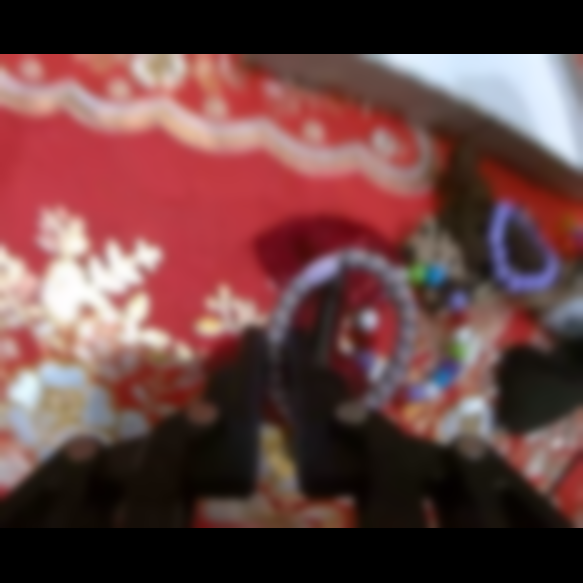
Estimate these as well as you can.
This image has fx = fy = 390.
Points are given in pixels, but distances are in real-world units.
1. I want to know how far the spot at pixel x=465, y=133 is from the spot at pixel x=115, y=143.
20.5 centimeters.
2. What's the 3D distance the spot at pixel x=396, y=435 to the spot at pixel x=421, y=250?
12.8 centimeters.
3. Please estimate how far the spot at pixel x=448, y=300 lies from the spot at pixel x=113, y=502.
16.8 centimeters.
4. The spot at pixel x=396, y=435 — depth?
7.8 centimeters.
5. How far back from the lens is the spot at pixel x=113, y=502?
6.6 centimeters.
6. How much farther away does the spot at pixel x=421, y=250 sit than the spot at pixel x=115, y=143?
3.1 centimeters.
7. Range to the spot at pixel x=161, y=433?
7.5 centimeters.
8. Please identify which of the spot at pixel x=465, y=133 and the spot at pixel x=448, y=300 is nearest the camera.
The spot at pixel x=448, y=300.
